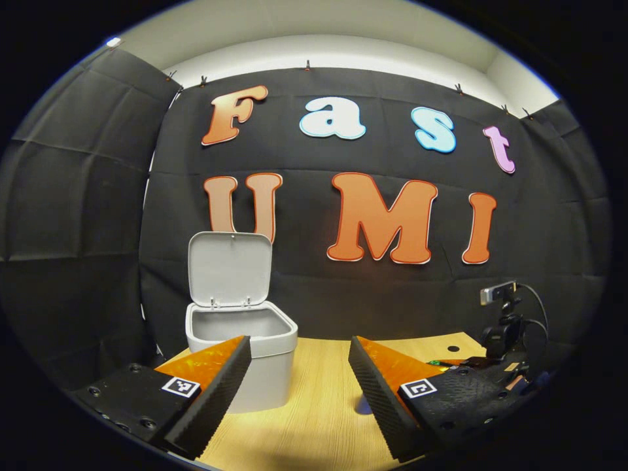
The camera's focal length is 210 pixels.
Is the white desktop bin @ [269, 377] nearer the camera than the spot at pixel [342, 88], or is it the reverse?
the white desktop bin @ [269, 377]
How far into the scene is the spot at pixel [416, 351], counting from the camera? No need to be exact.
approx. 64 centimeters
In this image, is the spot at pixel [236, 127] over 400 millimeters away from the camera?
yes
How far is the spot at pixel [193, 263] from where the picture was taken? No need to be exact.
approx. 42 centimeters
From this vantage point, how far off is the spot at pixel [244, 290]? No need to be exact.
approx. 50 centimeters
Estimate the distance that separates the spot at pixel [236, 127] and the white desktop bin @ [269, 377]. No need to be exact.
approx. 95 centimeters
